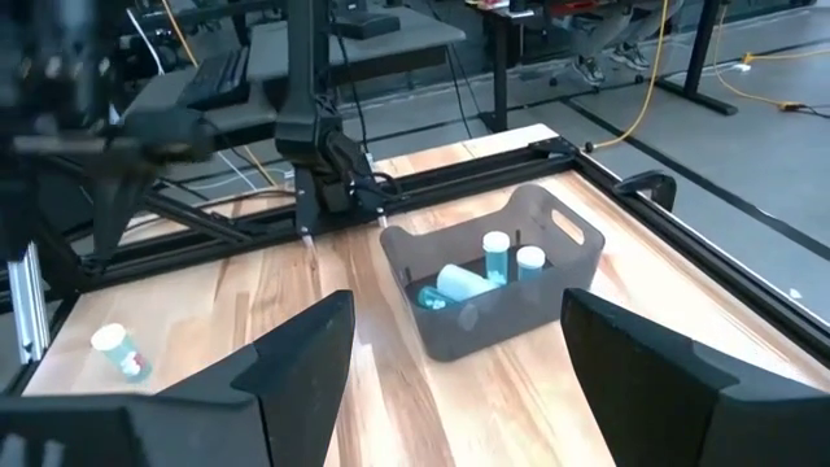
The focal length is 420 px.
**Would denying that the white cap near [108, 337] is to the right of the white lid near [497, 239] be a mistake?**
no

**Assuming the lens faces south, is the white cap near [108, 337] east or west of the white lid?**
east

